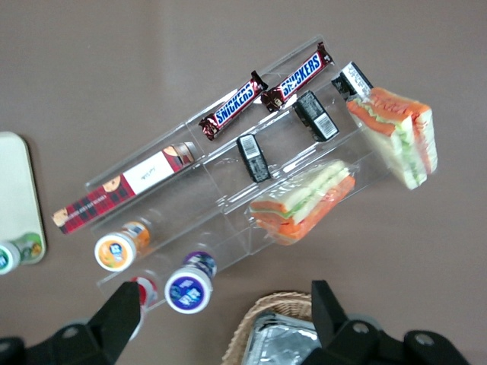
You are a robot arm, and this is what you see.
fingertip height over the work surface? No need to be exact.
I'd estimate 421 mm.
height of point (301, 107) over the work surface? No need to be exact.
It's 142 mm up.
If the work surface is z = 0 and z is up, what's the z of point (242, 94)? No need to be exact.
It's 50 mm up.
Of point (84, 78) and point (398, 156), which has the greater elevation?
Point (398, 156) is higher.
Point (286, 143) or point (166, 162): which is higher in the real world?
Point (166, 162) is higher.
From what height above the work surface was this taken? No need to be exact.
The camera is at 568 mm.
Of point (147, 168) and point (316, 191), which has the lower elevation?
It's point (147, 168).
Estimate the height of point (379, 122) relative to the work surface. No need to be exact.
It's 224 mm up.
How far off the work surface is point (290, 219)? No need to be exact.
Its height is 254 mm.
